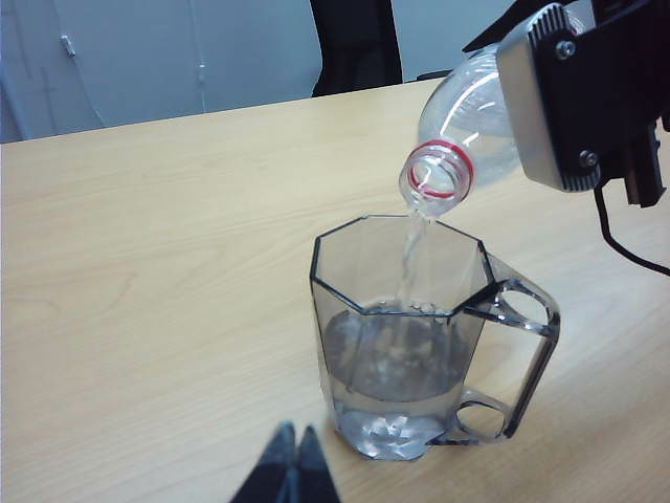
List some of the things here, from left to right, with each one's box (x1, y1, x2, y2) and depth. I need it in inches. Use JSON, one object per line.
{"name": "clear plastic mug", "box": [310, 216, 560, 460], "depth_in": 7.6}
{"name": "black office chair", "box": [310, 0, 402, 96], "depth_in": 58.4}

